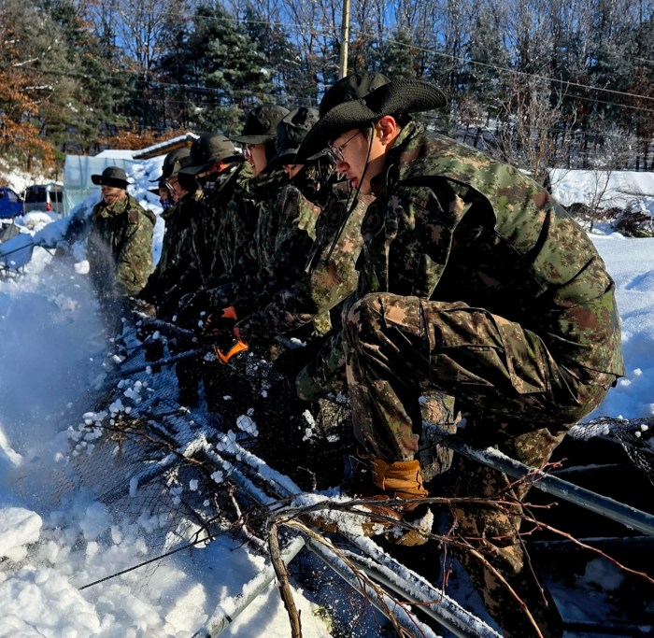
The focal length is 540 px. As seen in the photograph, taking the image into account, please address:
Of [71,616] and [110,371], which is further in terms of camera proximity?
[110,371]

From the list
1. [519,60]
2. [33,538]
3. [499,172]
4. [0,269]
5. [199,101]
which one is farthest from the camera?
[199,101]

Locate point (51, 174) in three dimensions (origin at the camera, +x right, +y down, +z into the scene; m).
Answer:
(-18.27, -9.62, 36.19)

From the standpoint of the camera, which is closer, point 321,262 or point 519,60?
point 321,262

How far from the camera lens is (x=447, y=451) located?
2.88 meters

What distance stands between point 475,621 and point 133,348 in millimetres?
4381

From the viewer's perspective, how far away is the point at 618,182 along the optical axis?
89.6ft

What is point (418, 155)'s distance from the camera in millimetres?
2025

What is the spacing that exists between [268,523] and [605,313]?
1345 mm

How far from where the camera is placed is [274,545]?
1497 mm

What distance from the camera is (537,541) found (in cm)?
292

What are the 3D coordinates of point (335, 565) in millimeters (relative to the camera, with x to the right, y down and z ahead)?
(29, 805, 1779)

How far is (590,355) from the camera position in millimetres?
1862

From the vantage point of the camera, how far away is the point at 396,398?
1.97 metres

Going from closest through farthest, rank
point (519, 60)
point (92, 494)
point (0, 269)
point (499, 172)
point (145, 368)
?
point (499, 172), point (92, 494), point (145, 368), point (0, 269), point (519, 60)

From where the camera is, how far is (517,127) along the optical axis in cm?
1788

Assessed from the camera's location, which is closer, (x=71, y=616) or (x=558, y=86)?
(x=71, y=616)

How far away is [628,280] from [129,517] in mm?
4698

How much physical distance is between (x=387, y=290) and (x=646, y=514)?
105cm

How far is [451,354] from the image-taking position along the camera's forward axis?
1.81 meters

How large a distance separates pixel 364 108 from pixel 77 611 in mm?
2192

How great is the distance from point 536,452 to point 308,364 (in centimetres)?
108

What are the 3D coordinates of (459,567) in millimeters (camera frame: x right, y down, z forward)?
(808, 1519, 3330)
